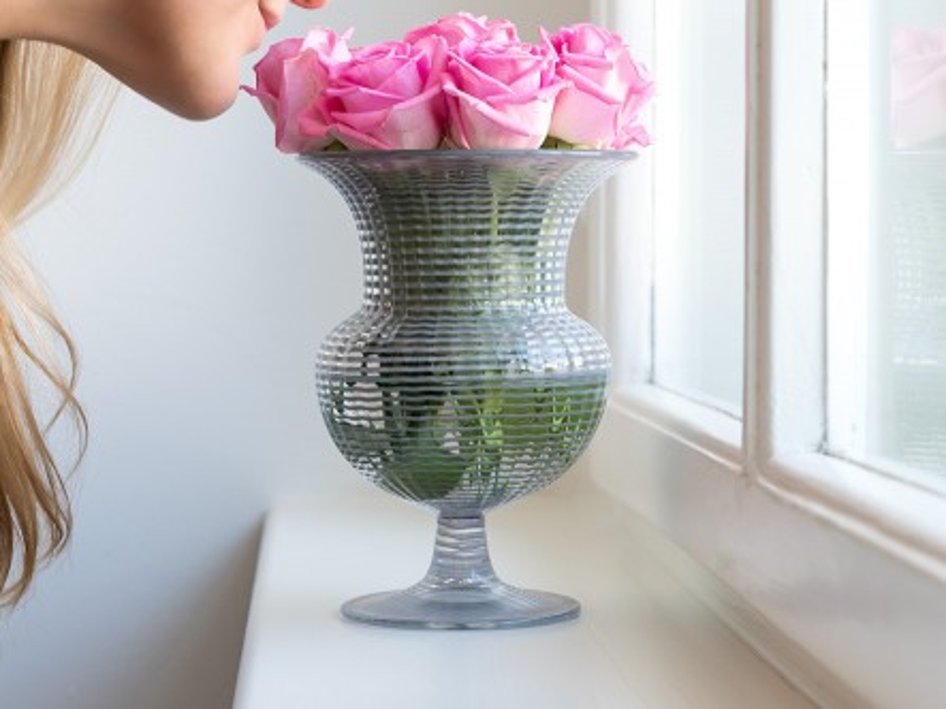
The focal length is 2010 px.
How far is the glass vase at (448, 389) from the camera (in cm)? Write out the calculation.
Edge pixels: (469, 148), (469, 630)
Actual size ~ 25.2 cm
Size in the image = 630 - 148 = 482 px
Distance = focal length * actual size / size in the image = 2010 * 25.2 / 482 = 105.1 cm
